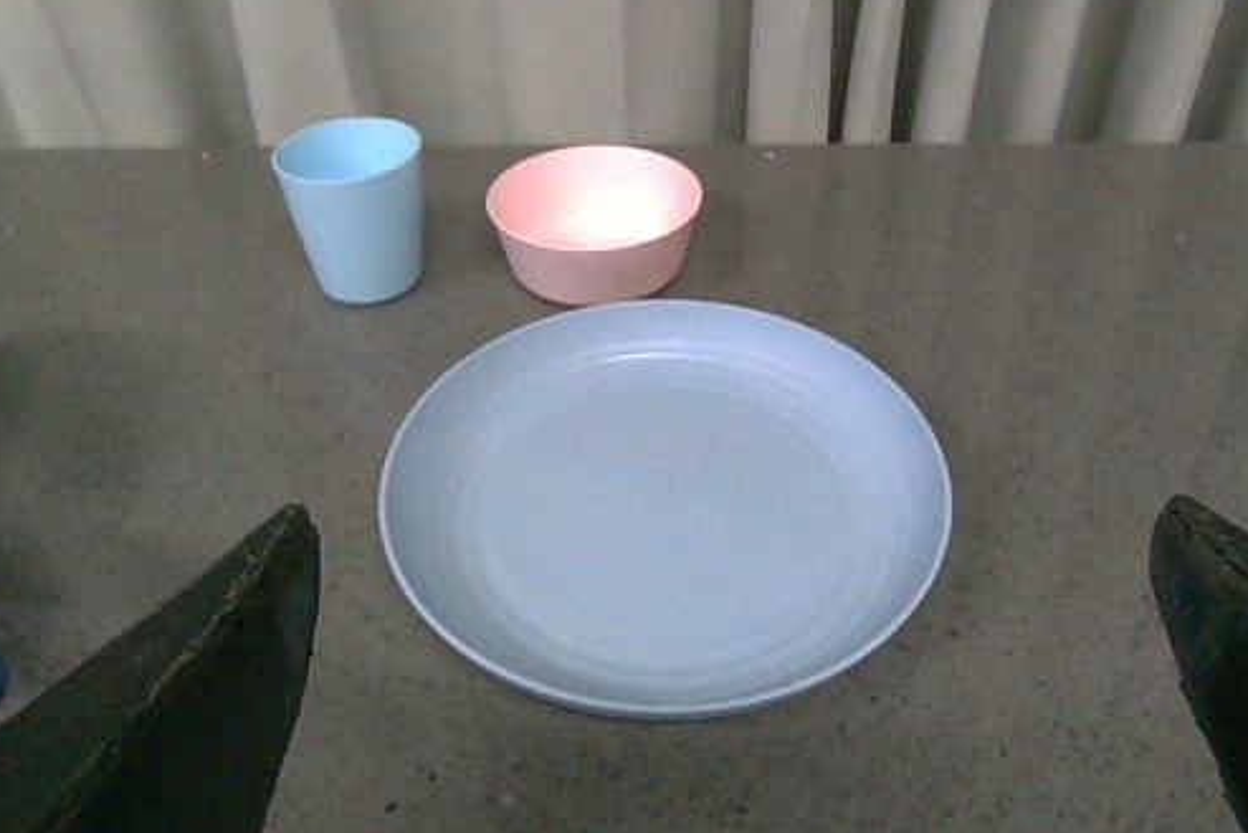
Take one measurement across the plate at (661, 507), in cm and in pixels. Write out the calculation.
Physical size ≈ 21.3 cm
Edges: (378, 510), (950, 510)
Size in pixels = 950 − 378 = 572 px
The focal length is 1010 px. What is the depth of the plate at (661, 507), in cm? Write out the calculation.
Depth = focal length × physical size ÷ size in pixels = 1010 × 21.3 ÷ 572 = 37.6 cm
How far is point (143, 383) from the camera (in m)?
0.491
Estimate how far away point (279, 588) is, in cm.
8.9
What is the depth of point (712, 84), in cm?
72.1
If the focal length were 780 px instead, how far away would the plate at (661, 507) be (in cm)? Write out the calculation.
Depth = focal length × physical size ÷ size in pixels = 780 × 21.3 ÷ 572 = 29.0 cm
